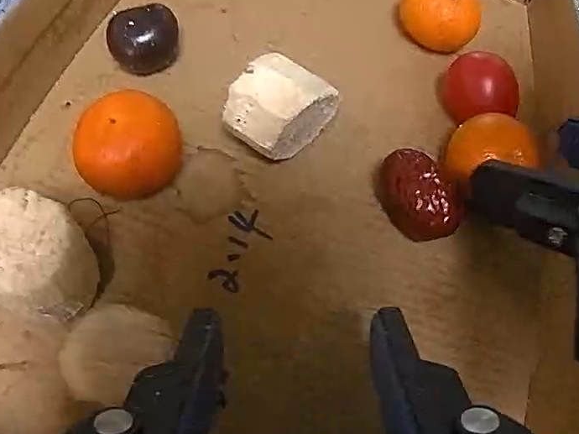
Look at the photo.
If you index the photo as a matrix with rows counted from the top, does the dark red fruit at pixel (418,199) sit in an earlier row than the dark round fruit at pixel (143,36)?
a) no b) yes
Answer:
a
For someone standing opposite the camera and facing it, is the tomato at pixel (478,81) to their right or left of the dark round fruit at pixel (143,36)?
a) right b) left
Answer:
b
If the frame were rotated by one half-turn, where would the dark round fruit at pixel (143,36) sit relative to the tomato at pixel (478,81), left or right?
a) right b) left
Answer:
a
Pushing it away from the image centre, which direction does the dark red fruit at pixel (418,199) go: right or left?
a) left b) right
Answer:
b
